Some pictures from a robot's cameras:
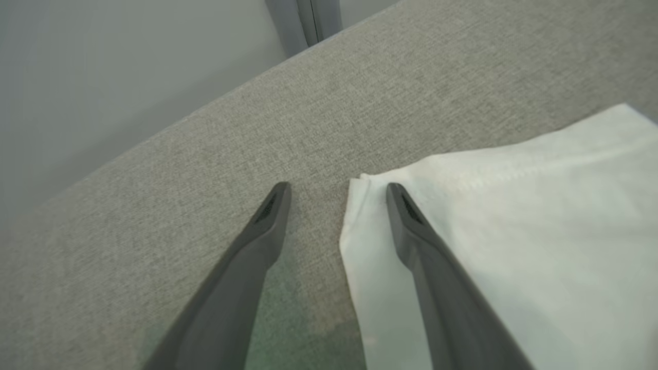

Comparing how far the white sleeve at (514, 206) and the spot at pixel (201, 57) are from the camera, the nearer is the white sleeve at (514, 206).
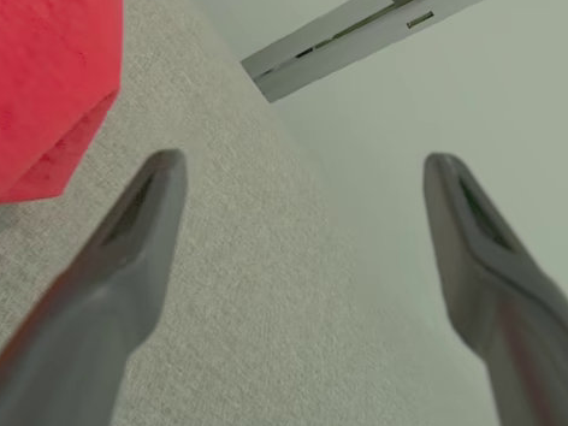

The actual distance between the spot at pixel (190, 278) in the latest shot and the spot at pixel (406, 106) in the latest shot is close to 0.593m.
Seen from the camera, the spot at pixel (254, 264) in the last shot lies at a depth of 0.348m.
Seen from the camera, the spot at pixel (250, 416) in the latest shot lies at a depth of 0.296m.
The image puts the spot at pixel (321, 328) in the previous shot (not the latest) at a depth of 0.086m.
